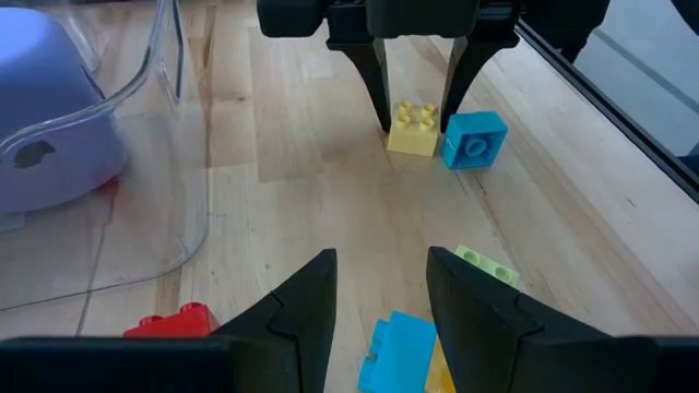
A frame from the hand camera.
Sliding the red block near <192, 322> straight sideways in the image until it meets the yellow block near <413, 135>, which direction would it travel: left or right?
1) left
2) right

2

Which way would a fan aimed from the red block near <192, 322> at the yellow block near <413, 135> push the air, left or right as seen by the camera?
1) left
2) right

2

